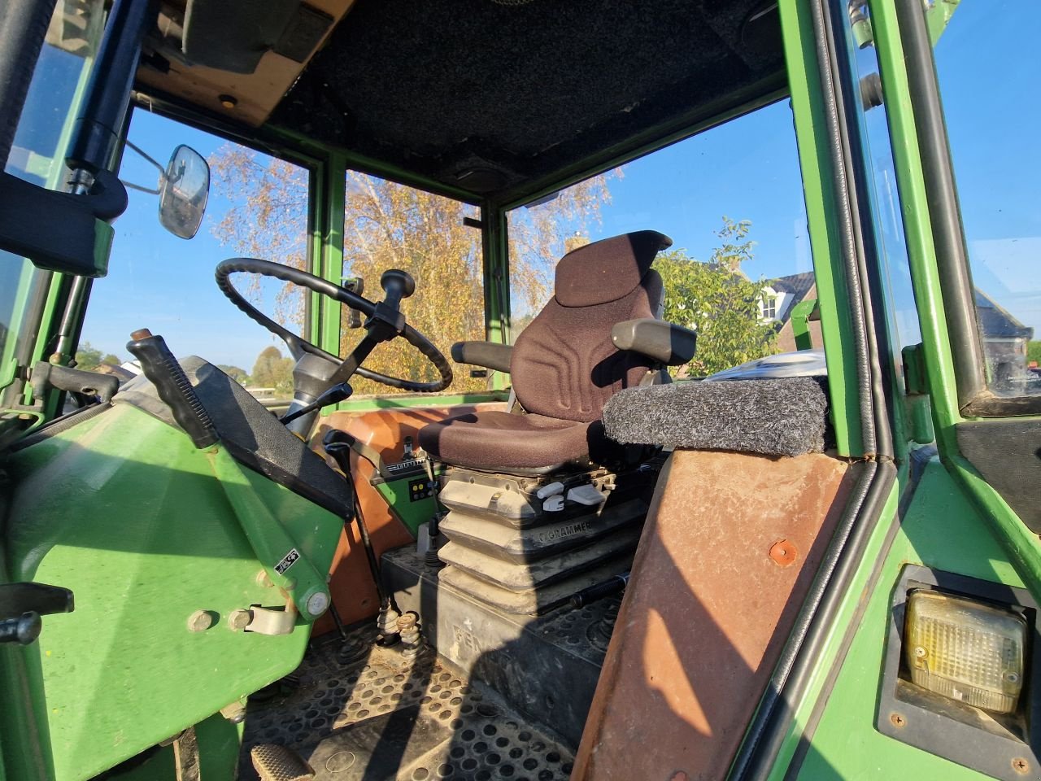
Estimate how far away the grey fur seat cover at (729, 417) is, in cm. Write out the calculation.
Edge pixels: (602, 416), (829, 416)
Physical size ≈ 35.2 cm
Size in pixels = 829 - 602 = 227 px
Focal length ≈ 510 px
Depth = focal length × physical size / size in pixels = 510 × 35.2 / 227 = 79.1 cm
